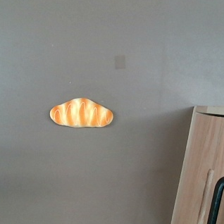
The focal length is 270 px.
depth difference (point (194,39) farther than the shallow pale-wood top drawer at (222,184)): 25.9 centimetres
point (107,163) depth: 61.8 centimetres
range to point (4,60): 60.8 centimetres
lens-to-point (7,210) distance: 61.7 centimetres
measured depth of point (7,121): 61.2 centimetres
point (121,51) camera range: 61.3 centimetres
